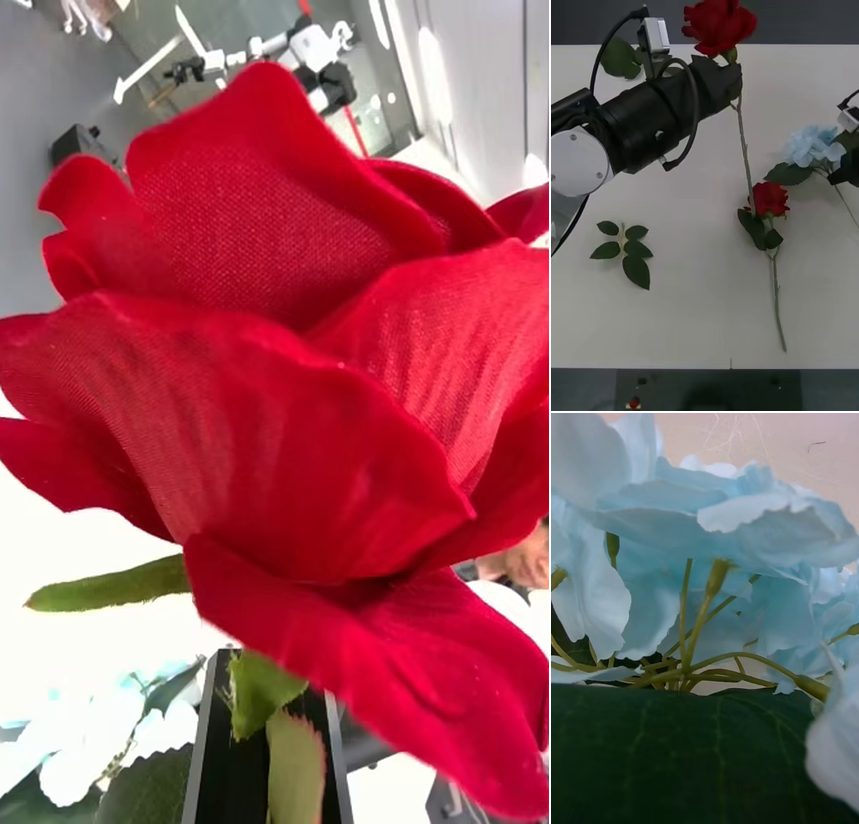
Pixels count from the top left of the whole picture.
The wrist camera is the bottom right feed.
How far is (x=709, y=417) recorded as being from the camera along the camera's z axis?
0.406ft

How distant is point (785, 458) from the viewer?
0.11 m

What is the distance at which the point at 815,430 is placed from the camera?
0.11 metres

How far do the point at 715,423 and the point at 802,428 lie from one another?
0.04m

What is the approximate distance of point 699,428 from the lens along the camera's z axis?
12.6cm

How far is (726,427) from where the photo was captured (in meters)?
0.12

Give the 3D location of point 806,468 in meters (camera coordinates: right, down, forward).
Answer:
(0.046, -0.067, 0.111)

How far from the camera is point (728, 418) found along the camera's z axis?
121mm

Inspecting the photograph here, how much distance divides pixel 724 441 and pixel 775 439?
25 mm

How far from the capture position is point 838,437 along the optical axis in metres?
0.10

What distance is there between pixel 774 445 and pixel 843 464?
31mm

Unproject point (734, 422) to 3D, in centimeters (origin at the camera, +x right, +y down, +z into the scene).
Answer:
(1.6, -9.5, 12.0)

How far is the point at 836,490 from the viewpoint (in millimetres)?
108
